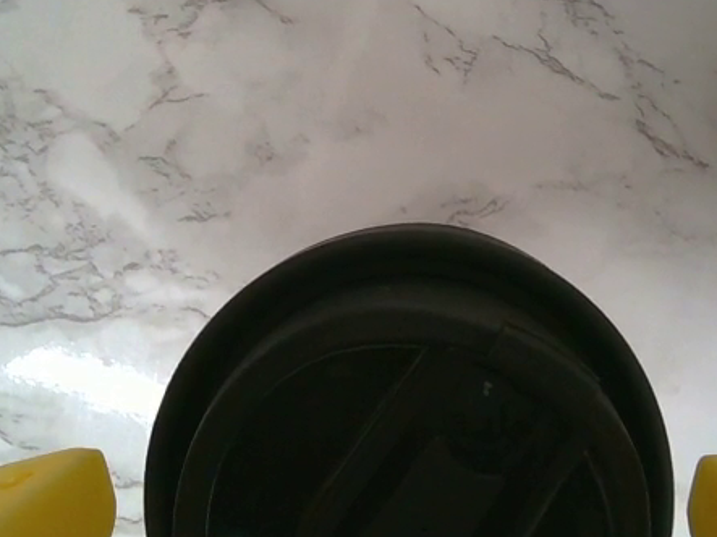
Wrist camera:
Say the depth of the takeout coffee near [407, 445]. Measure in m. About 0.09 metres.
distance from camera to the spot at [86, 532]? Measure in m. Around 0.09 metres.
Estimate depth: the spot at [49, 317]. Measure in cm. 22 centimetres, roughly.
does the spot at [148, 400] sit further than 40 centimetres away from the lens no
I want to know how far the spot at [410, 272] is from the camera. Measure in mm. Maybe 102 millimetres.
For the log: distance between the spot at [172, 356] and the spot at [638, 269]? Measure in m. Around 0.16 metres, point to point.
